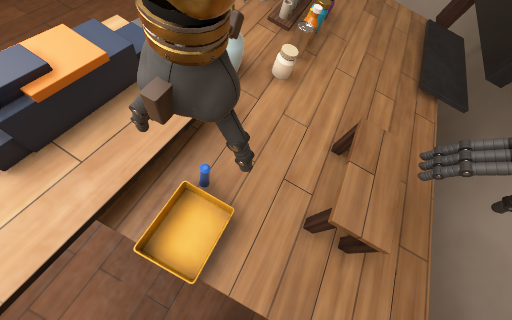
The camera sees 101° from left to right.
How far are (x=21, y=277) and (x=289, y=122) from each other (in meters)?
0.642

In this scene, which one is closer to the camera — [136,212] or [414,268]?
[136,212]

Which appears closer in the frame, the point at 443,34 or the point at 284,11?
the point at 284,11

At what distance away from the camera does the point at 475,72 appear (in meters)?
1.890

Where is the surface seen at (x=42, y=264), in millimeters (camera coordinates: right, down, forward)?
(-326, 160, 324)

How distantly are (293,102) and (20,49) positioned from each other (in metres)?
0.621

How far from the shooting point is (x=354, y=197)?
17.37 inches

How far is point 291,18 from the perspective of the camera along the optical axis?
0.881m

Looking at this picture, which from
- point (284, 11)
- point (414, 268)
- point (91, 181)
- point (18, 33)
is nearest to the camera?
point (91, 181)

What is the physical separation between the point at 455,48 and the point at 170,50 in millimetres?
1530

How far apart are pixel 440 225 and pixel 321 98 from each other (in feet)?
4.588

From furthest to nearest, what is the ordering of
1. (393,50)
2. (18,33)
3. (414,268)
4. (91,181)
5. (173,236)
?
(18,33) → (393,50) → (414,268) → (173,236) → (91,181)

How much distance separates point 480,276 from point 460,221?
34.3 centimetres

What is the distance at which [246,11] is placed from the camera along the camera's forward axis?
2.816ft

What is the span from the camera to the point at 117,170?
40.7cm

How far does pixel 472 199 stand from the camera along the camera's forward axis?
1334 mm

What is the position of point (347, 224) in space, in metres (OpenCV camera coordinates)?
(0.178, 0.125, 0.411)

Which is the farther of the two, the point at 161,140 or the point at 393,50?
the point at 393,50

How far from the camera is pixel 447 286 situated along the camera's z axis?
3.963ft

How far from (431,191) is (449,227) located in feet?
3.383

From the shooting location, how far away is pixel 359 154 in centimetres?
49.4

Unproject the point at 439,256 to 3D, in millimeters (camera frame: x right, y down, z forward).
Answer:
(1156, 608, 1336)

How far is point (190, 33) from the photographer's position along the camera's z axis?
5.05 inches
